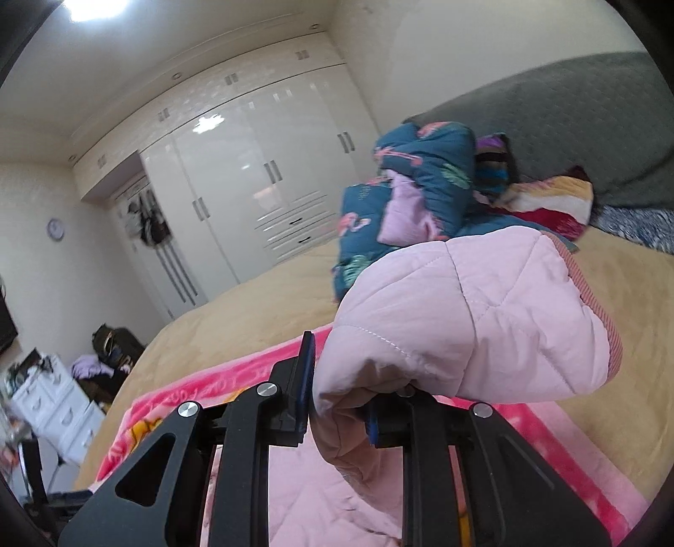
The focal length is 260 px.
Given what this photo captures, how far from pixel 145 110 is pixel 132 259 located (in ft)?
6.250

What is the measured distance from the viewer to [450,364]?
0.228 feet

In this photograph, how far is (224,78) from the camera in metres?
1.893

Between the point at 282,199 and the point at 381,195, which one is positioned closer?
the point at 381,195

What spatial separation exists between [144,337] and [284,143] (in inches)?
105.68

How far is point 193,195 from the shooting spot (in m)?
2.180

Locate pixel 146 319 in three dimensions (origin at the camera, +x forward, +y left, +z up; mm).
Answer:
(2575, 2358, -541)

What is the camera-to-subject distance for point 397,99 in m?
1.843

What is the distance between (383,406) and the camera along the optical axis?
71mm

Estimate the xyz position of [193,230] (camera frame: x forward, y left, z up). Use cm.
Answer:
(227.4, 140.1, 45.8)

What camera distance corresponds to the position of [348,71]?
2.161 m

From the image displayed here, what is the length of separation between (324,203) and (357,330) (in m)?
2.558

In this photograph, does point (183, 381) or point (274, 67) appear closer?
point (183, 381)

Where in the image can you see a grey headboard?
(569, 126)

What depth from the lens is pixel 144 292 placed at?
9.058ft

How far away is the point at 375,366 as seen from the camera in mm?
70

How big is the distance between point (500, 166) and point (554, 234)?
534 millimetres
